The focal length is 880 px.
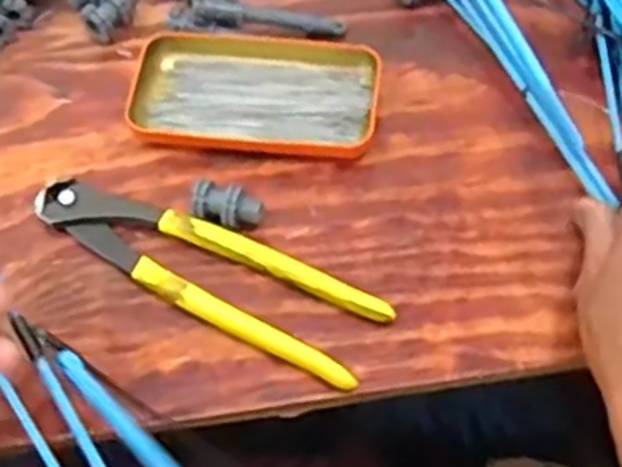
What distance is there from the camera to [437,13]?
0.583m

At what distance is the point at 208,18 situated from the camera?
1.850 ft

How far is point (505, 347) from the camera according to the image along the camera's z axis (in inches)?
18.10

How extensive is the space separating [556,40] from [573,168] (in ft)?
0.334

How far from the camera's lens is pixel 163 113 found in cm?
53.7

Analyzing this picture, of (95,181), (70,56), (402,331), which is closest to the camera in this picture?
(402,331)

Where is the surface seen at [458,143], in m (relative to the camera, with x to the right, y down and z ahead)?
(0.086, -0.052, 0.529)

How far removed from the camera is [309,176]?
517 millimetres

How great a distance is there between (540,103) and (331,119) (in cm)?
12.1

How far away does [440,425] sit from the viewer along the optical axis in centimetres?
100.4

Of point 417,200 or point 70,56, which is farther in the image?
point 70,56

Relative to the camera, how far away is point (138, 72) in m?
0.544

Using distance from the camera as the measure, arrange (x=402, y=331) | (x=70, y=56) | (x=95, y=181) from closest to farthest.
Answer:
(x=402, y=331) → (x=95, y=181) → (x=70, y=56)

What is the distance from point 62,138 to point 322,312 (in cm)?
20.0

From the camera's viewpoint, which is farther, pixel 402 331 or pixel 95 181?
pixel 95 181

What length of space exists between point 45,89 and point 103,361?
201mm

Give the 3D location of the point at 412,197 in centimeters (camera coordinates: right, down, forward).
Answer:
(5.7, -2.0, 50.8)

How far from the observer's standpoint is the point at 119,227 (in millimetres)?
502

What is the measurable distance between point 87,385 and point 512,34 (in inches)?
12.97

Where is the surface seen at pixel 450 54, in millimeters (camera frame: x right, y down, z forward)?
(86, -111, 566)

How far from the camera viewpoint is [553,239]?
49.0 cm

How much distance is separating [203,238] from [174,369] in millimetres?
74
